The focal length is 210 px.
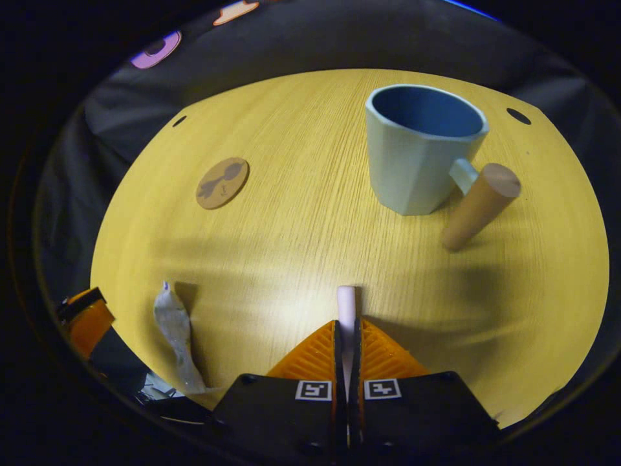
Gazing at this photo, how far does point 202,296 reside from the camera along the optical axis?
0.19 m

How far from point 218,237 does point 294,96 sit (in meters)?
0.30

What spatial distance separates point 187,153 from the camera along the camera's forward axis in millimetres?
311

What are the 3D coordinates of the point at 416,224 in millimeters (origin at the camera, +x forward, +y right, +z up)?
(158, 89, 8)

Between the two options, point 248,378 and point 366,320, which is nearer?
point 248,378

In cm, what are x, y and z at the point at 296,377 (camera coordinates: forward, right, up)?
(7.4, -1.0, -7.4)

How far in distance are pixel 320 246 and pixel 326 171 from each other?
0.09m

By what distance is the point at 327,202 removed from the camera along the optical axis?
0.19 metres

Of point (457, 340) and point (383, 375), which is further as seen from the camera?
point (457, 340)

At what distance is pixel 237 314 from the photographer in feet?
0.57

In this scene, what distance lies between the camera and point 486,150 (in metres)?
0.16

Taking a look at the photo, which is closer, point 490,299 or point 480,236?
point 490,299

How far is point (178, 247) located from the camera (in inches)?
8.89

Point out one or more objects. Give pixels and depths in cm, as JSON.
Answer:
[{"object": "cup", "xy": [421, 155], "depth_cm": 9.3}, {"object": "coaster", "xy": [222, 184], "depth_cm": 23.7}]

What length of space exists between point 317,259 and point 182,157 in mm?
341

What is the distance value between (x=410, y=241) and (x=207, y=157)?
313 mm

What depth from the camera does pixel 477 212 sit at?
0.08 metres

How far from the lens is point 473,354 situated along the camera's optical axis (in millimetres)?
99
